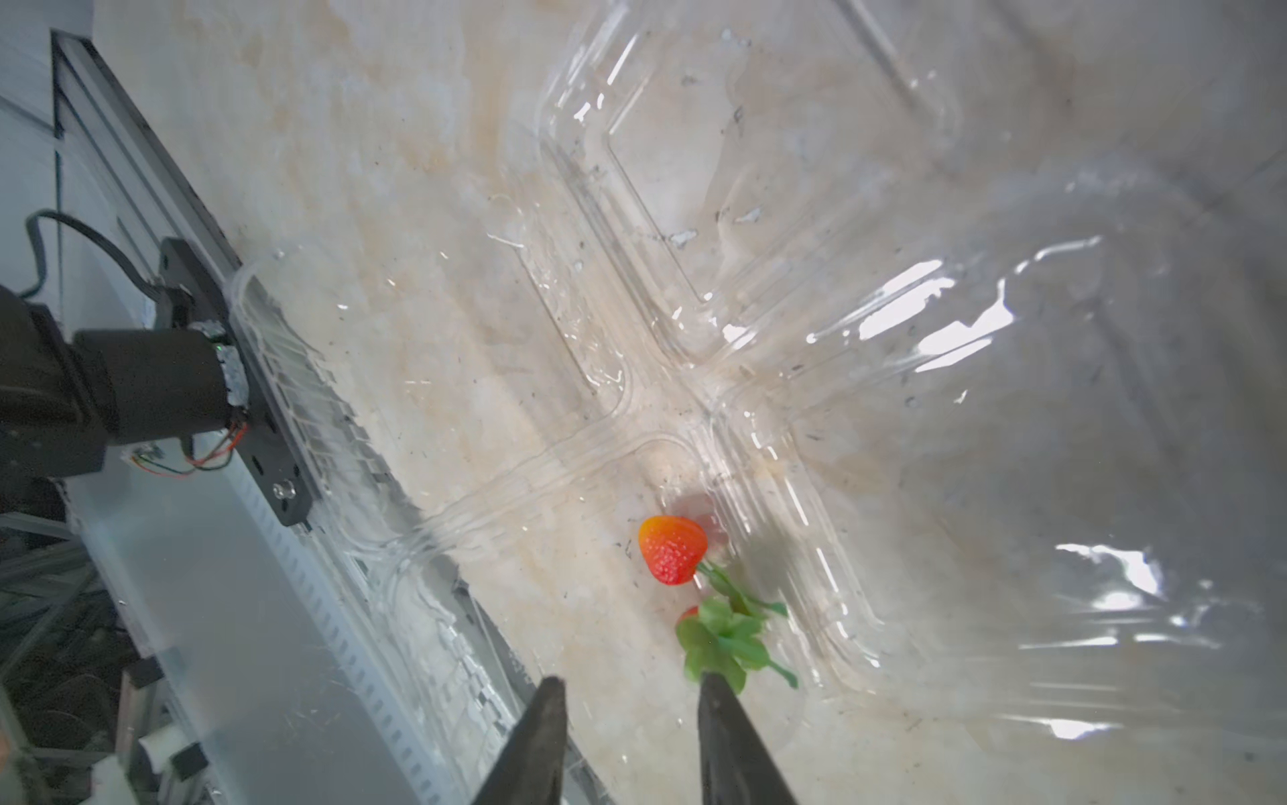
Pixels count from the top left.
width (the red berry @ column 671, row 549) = 2 centimetres
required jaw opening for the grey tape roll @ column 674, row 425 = not in this picture
